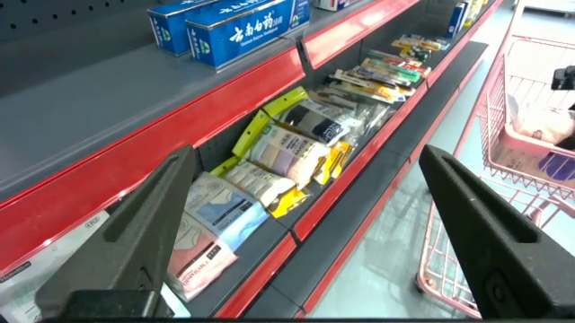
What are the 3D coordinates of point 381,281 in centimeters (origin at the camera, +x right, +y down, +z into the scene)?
(35.8, 42.4, 110.1)

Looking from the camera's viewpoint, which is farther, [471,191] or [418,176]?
[418,176]

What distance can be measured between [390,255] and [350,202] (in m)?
0.260

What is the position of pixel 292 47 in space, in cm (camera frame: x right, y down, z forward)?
(0.9, -15.2, 37.4)

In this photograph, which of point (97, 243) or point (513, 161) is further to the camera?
point (513, 161)

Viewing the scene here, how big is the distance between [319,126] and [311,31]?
1.330 ft

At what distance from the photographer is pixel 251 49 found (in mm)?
349

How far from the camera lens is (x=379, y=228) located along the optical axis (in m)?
1.254

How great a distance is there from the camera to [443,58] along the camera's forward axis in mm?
1251

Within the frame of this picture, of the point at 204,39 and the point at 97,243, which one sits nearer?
the point at 97,243

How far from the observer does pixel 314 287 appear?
38.28 inches

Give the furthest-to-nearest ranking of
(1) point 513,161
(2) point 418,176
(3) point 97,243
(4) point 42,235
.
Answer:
(2) point 418,176
(1) point 513,161
(4) point 42,235
(3) point 97,243

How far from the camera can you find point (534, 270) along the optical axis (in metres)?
0.074

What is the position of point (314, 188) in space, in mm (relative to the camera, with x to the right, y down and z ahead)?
(76, 55, 764)

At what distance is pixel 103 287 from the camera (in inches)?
2.68

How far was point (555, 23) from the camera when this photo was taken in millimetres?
3078

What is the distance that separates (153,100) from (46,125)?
3.49 inches

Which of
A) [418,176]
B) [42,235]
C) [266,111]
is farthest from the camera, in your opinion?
[418,176]

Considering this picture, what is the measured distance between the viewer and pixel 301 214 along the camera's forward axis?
0.714 metres

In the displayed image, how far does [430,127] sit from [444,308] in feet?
2.818

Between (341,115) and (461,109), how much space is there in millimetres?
1502

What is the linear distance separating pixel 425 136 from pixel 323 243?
80.0cm

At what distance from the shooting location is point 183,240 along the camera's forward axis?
0.623 meters
